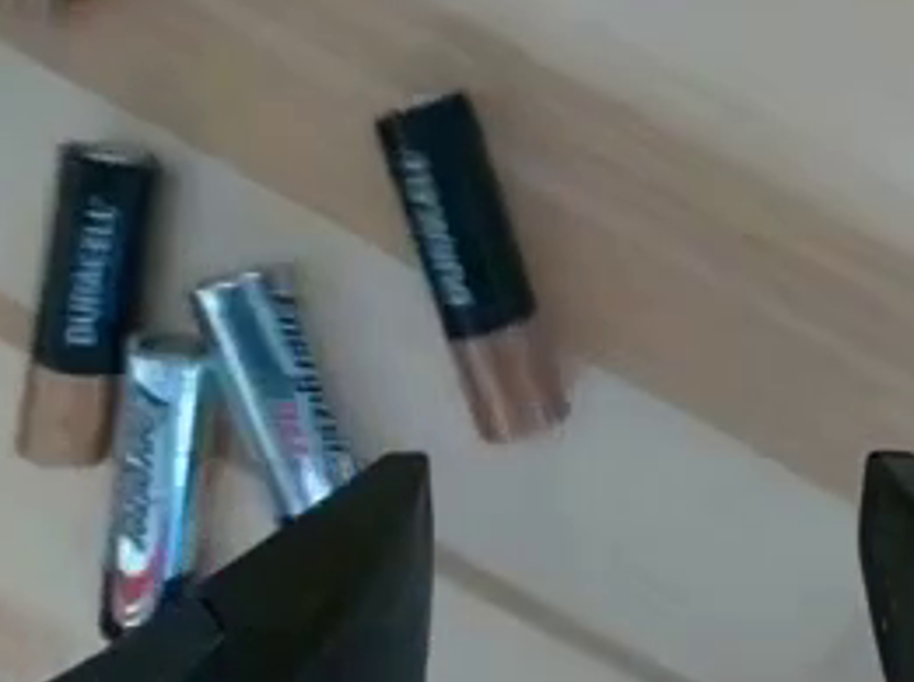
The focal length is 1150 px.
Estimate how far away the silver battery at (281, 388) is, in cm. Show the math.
Actual size ~ 1.3 cm
Opposite edges: (232, 405), (318, 377)
Apparent size = sqrt((318 - 232)**2 + (405 - 377)**2) = 90 px
Depth = focal length * actual size / apparent size = 1150 * 1.3 / 90 = 16.6 cm
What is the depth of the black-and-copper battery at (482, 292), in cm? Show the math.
Actual size ~ 4.8 cm
Opposite edges: (421, 108), (530, 433)
Apparent size = sqrt((530 - 421)**2 + (433 - 108)**2) = 343 px
Depth = focal length * actual size / apparent size = 1150 * 4.8 / 343 = 16.1 cm
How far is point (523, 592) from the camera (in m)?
0.18
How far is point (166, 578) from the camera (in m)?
0.18
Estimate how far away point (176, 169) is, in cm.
17.0
